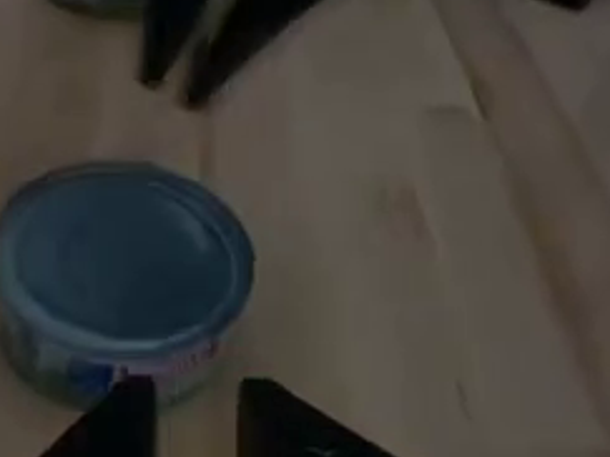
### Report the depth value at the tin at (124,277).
24.1 centimeters

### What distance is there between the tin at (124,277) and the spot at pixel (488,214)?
18.2 centimeters

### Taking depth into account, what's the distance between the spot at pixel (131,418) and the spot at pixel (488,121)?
35.5 centimeters

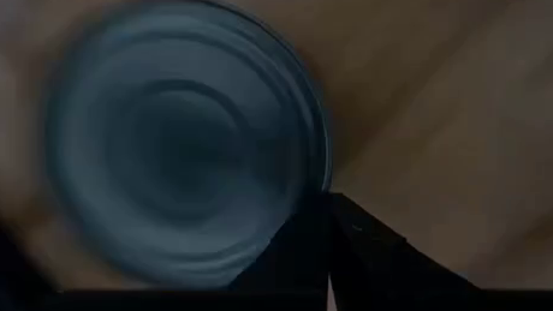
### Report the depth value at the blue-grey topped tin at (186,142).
13.3 centimeters

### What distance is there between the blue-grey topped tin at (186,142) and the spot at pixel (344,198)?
5.9 centimeters

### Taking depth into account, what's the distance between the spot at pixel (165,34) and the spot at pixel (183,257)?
7.7 centimeters

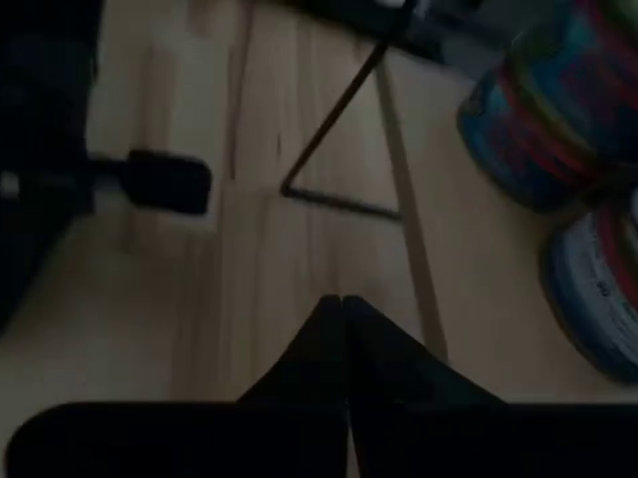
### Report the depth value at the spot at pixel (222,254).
29.3 centimeters

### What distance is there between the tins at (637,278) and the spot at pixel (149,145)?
29.3 centimeters

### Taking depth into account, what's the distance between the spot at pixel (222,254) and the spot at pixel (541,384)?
20.2 centimeters

